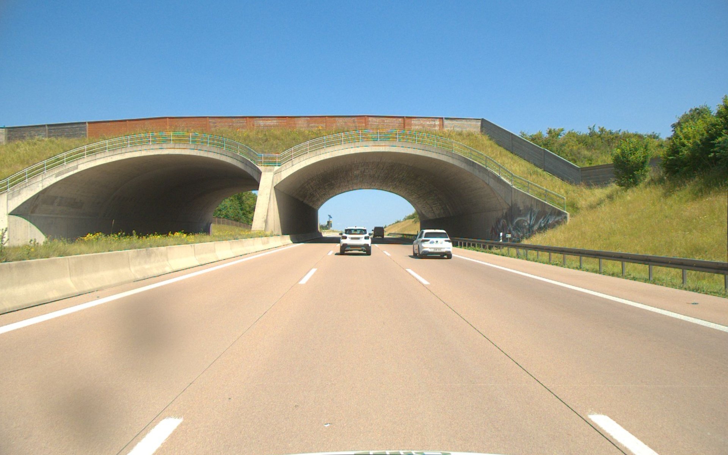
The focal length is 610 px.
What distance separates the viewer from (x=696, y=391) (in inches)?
233

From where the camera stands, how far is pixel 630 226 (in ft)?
110

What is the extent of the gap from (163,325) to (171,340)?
1335 millimetres

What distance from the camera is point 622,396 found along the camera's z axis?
570 centimetres

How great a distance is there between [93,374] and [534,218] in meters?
45.7

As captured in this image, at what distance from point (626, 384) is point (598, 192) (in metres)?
44.5

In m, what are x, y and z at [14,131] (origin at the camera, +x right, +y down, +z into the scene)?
(-35.67, -8.83, 61.45)

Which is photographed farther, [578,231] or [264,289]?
[578,231]

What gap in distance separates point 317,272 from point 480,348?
13.4 m

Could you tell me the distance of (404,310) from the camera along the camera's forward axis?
37.6 feet

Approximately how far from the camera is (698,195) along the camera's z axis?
31550 millimetres

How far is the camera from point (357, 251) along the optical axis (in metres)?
32.8

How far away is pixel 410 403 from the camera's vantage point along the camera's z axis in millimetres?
5470

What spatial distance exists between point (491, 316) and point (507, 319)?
36cm

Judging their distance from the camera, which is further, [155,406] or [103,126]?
[103,126]

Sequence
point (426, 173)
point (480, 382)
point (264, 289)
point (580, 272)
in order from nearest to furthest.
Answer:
point (480, 382)
point (264, 289)
point (580, 272)
point (426, 173)

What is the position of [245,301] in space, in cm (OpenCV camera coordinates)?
(-258, 154, 1268)

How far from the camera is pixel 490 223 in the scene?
5859 centimetres

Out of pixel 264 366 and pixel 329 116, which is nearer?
pixel 264 366

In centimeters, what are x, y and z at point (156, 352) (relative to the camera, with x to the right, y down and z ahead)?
(-261, 150, 747)

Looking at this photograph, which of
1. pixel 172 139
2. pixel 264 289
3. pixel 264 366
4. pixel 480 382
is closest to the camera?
pixel 480 382

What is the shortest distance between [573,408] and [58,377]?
16.5 feet

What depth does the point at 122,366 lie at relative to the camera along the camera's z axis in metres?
6.75
